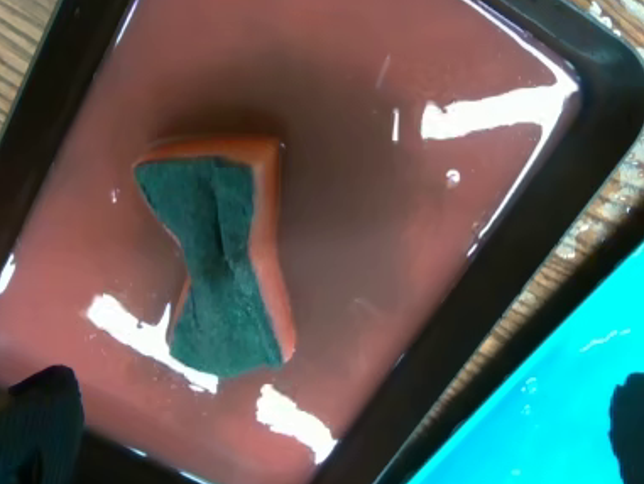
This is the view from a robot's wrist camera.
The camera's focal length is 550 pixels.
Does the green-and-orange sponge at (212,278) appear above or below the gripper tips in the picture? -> above
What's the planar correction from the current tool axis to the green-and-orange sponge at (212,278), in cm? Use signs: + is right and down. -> [-4.1, 2.2]
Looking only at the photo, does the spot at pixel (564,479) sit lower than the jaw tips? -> yes
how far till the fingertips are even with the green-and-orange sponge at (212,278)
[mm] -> 69
